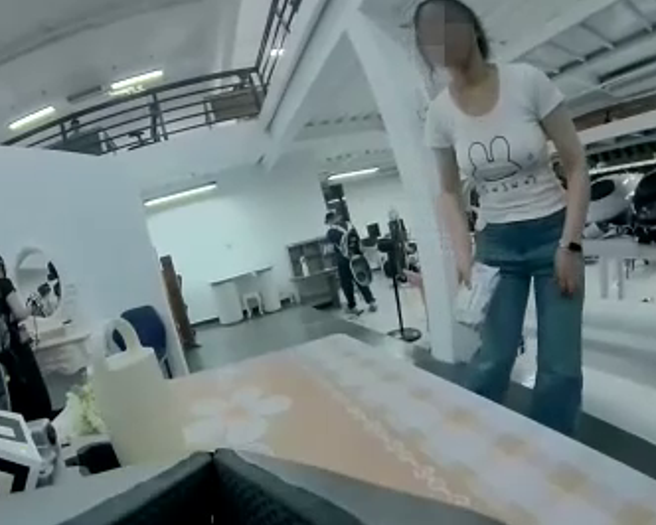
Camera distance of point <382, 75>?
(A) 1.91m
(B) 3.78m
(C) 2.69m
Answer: A
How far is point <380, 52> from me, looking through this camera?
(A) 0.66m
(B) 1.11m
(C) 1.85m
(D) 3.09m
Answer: C
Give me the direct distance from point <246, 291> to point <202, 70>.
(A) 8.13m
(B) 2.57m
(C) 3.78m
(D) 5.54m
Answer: D
